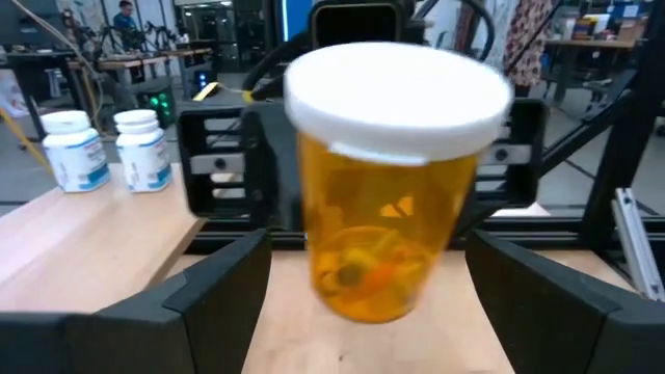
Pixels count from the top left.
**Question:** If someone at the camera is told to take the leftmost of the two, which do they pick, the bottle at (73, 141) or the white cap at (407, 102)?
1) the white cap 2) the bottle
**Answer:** 2

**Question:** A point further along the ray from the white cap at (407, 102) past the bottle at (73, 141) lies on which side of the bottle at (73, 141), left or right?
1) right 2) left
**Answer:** 2

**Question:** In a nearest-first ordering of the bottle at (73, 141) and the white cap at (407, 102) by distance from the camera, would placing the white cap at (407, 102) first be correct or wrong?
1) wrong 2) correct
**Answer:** 2

